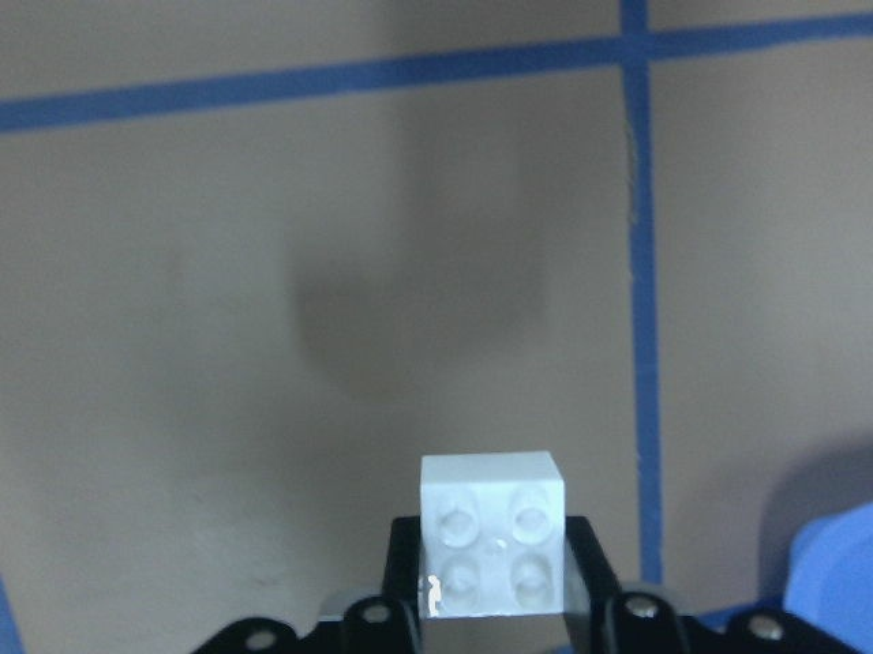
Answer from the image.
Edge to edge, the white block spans 3.2 cm.
